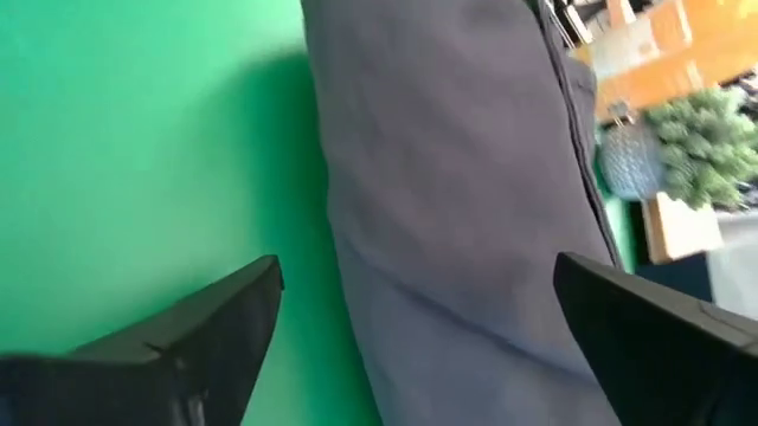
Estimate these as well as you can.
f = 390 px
* **the grey cloth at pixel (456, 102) from gripper fingertips:** 6 cm
